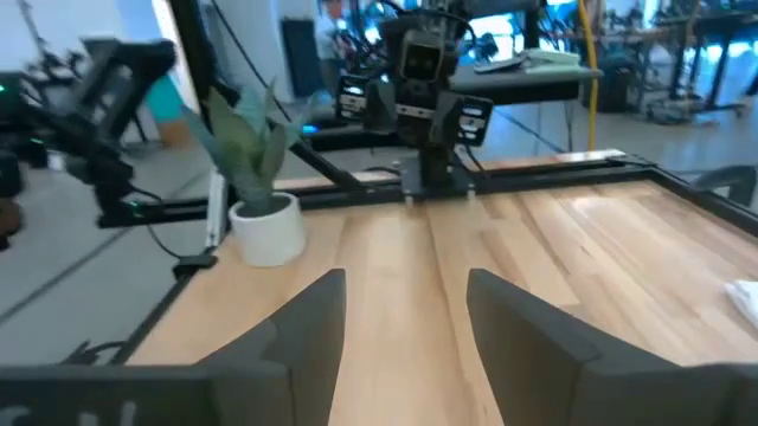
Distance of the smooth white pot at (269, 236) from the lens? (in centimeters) 50.7
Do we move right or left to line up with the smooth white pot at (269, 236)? left
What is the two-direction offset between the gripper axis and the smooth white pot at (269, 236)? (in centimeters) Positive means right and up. [-15.2, -15.0]
